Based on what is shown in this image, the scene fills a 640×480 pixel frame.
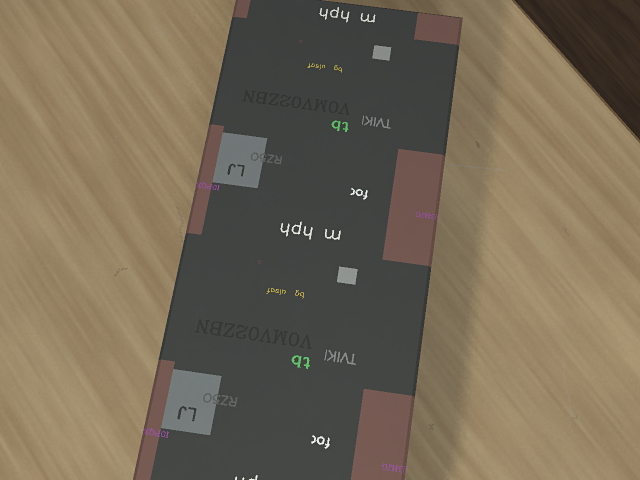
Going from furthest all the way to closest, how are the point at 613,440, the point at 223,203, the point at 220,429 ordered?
the point at 613,440 → the point at 223,203 → the point at 220,429

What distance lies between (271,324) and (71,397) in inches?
4.61

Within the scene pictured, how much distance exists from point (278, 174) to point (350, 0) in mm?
154

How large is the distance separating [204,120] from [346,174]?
0.13m

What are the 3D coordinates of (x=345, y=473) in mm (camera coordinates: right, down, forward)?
(6, 54, 293)

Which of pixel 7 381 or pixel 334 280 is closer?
pixel 334 280

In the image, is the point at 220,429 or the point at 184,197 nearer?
the point at 220,429

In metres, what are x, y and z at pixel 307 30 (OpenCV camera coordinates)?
(-0.003, -0.057, 0.343)

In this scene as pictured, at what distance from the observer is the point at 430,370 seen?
402 mm

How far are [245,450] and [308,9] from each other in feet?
0.41

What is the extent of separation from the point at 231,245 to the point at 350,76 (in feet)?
0.19

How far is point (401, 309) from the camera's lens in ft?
1.01

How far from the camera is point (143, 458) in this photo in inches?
11.60

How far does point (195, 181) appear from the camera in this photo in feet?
1.41

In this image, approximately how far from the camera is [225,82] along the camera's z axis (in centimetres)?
33.6

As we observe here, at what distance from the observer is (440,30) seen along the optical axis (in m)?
0.34

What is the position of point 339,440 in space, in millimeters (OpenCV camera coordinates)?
(5, 47, 296)

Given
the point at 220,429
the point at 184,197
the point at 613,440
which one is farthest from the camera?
the point at 184,197

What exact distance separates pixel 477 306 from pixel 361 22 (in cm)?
11.3

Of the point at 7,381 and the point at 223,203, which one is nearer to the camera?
the point at 223,203

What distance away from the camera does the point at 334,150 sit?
0.33 m

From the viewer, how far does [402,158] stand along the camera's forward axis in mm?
326

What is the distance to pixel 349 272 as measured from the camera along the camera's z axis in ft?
1.03
